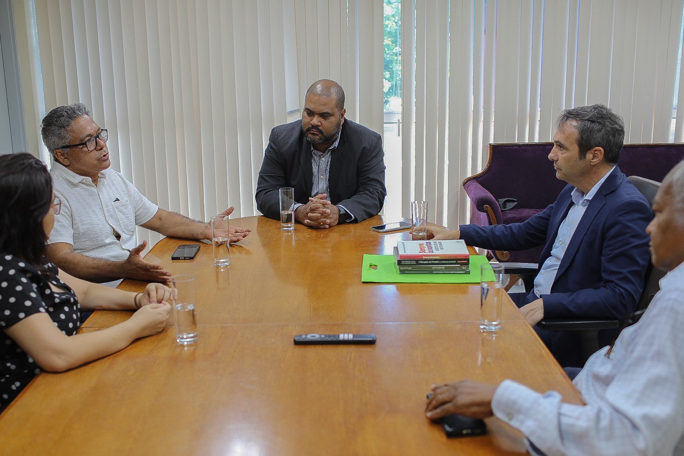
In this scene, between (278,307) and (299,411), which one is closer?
(299,411)

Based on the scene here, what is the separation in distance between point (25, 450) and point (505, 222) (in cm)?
353

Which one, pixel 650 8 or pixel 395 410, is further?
pixel 650 8

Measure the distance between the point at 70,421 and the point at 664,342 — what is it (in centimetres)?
101

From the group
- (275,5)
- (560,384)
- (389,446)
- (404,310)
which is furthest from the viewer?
(275,5)

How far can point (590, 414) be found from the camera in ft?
3.34

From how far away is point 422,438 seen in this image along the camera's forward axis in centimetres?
113

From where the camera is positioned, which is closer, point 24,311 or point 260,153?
point 24,311

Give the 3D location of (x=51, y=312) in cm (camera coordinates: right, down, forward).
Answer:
(-72, 21, 164)

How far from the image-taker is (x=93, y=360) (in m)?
1.48

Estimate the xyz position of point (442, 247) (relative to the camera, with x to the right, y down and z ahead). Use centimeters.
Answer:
(32, 6, 218)

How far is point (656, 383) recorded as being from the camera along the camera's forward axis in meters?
0.99

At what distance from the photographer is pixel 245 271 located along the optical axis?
2230 millimetres

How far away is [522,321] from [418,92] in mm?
3073

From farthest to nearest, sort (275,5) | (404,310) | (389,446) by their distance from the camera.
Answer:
(275,5) > (404,310) > (389,446)

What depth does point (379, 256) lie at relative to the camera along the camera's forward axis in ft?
7.82

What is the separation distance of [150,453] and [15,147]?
13.0 ft

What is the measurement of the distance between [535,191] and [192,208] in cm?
234

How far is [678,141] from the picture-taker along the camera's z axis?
15.4ft

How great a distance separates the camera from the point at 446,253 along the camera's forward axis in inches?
83.6

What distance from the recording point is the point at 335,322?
66.7 inches

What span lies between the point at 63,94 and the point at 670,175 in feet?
13.5

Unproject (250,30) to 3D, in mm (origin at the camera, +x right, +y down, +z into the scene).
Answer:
(-594, -1277, 4393)
